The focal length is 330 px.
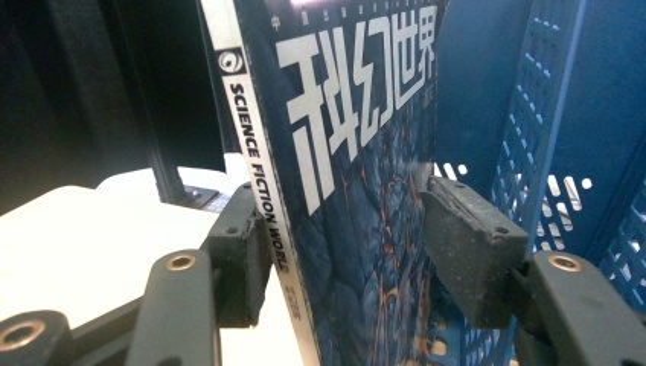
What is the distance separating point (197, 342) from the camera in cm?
4.8

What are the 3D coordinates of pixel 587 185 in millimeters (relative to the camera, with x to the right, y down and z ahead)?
(187, 2, 231)

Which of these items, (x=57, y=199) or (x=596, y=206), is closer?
(x=596, y=206)

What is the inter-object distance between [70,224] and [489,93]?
1.693 ft

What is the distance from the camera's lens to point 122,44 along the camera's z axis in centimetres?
122.1

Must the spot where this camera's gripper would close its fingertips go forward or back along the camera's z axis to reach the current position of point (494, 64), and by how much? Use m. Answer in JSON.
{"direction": "forward", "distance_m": 0.096}

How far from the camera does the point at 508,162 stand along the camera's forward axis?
0.654 ft

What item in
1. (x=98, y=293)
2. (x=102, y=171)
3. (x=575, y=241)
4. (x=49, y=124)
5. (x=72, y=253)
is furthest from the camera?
(x=102, y=171)

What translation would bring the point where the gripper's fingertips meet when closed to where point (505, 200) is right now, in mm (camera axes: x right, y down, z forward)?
(98, 4, 81)

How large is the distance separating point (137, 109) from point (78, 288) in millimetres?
1204

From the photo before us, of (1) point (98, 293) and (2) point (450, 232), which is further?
(1) point (98, 293)

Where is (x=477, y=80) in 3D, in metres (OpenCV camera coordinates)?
(0.102, -0.067, 0.216)

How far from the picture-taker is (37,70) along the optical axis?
3.579 ft

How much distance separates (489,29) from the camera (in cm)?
20.2

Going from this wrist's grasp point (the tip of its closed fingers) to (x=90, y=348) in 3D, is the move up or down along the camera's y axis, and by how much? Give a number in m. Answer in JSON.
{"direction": "down", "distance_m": 0.022}

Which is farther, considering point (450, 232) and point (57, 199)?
point (57, 199)

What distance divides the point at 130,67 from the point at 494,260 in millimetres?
1491

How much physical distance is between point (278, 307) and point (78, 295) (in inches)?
8.20

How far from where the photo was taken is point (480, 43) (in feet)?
0.68

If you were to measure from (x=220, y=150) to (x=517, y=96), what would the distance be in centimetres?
139.1

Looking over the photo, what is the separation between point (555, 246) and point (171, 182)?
5.041ft

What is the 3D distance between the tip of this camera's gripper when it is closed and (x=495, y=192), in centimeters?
15.4

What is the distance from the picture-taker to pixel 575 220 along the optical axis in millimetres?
244

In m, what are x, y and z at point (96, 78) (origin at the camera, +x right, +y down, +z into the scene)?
(-0.863, -0.398, 1.257)

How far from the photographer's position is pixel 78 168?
1.27 m

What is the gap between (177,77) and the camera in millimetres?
1313

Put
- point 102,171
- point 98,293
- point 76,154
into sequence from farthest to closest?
1. point 102,171
2. point 76,154
3. point 98,293
